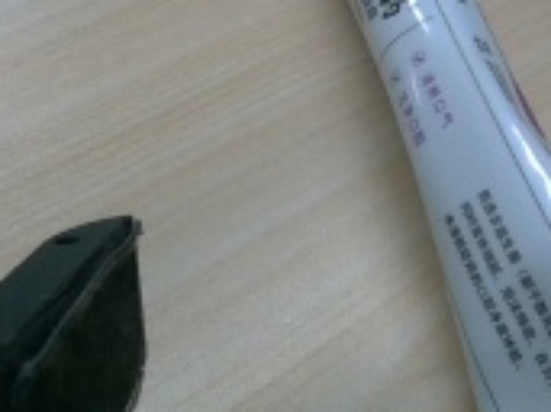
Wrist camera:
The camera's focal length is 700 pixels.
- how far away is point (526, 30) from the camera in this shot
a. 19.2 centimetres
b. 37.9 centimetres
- a.
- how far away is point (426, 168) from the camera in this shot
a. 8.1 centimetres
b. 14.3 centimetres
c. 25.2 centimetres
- b.
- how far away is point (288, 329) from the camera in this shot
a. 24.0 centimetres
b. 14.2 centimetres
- b.
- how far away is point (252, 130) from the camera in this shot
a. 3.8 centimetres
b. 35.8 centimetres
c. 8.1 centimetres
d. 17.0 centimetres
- d.
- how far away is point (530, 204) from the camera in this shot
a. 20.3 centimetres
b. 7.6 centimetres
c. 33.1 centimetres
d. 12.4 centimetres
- d.
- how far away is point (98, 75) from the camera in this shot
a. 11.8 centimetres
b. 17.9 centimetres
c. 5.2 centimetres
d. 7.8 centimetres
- b.
